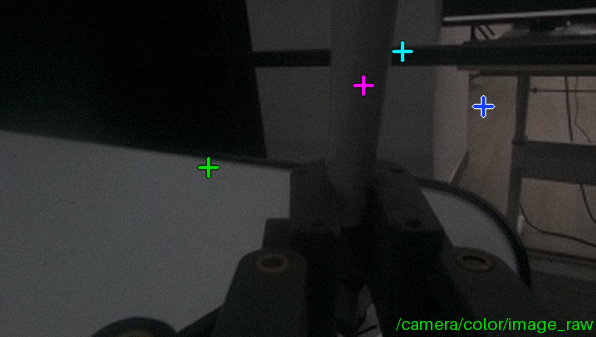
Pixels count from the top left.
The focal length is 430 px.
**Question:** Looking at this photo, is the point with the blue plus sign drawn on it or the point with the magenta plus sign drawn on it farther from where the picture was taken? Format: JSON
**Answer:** {"value": "point with the blue plus sign drawn on it"}

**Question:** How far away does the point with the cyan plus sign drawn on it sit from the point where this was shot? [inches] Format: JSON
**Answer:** {"value_in": 36.5}

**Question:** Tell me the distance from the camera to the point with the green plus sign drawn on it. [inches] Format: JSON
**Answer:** {"value_in": 7.2}

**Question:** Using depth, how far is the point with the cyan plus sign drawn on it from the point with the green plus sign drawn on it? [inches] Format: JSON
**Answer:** {"value_in": 32.7}

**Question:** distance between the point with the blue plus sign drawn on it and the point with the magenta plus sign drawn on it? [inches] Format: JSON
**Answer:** {"value_in": 138.5}

